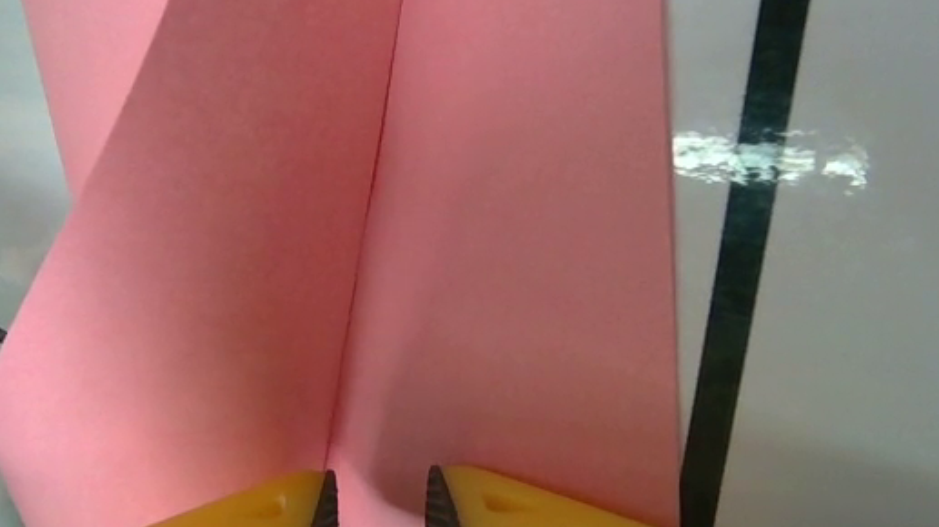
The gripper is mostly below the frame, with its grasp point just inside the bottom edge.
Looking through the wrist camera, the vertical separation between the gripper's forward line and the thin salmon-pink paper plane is 53 mm up.
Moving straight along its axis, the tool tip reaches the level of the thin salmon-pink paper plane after 22 mm.
